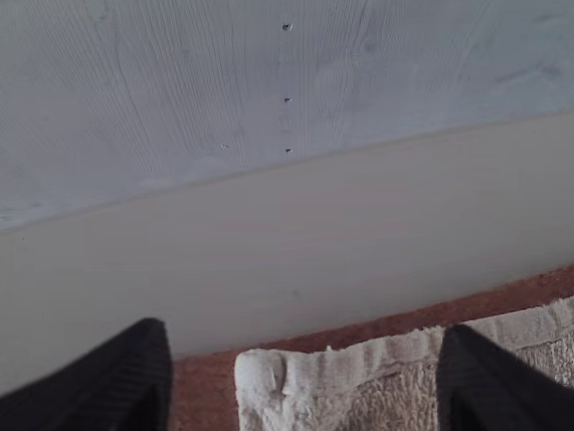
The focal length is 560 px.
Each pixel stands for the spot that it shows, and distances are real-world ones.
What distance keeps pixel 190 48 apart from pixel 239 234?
1.389 feet

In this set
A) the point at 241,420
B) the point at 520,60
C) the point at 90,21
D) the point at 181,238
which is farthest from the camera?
the point at 520,60

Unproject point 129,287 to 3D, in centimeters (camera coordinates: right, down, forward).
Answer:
(-4.3, 2.0, 14.5)

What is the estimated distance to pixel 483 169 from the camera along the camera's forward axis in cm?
15.4

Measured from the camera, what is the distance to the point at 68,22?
0.434 meters

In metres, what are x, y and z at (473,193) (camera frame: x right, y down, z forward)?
(0.053, -0.006, 0.152)

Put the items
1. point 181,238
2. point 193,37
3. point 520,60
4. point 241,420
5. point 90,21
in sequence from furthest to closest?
point 520,60, point 193,37, point 90,21, point 181,238, point 241,420

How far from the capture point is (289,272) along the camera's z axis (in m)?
0.146

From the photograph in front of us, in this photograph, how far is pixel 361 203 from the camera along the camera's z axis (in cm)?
15.1

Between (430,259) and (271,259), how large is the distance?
0.043 metres

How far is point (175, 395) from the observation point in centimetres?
13.3

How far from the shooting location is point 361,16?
0.535 metres

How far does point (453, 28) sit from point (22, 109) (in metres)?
0.493

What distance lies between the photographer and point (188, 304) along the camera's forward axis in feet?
0.470

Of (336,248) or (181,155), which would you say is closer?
(336,248)

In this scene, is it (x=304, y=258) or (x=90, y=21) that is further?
(x=90, y=21)

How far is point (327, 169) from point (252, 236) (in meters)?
0.028

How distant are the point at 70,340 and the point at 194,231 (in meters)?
0.048

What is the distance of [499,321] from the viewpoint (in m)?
0.137

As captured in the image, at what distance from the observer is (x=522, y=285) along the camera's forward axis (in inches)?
5.54

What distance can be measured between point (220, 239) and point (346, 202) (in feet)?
0.117

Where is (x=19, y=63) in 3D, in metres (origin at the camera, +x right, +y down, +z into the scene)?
(-0.264, -0.149, 0.463)

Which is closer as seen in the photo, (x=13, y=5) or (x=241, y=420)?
(x=241, y=420)
